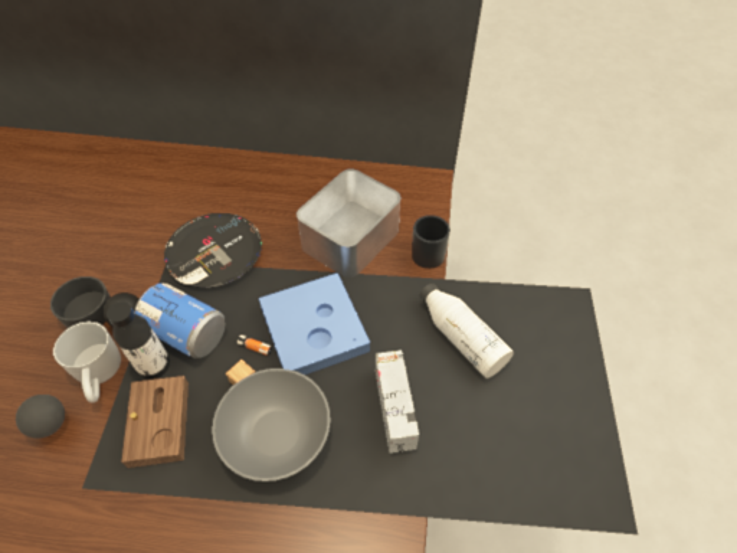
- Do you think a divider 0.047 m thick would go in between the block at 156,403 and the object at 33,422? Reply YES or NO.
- YES.
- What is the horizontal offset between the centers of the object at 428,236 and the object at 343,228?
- Roughly 0.137 m.
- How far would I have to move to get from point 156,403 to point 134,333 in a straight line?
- Roughly 0.115 m.
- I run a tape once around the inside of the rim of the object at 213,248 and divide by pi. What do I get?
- Roughly 0.158 m.
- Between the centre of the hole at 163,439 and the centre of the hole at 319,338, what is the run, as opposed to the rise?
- Roughly 0.246 m.
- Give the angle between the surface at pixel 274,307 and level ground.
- Roughly 0 deg.
